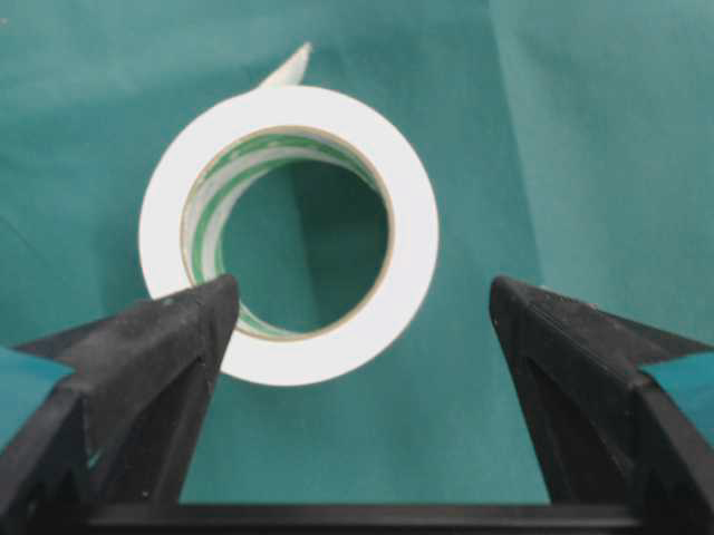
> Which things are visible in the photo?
A roll of tape, a teal cloth and dark gripper fingers.
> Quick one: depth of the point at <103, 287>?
Looks like 302 mm.
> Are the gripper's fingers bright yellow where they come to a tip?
No, the tips are dark, nearly black.
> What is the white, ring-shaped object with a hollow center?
It is a roll of tape.
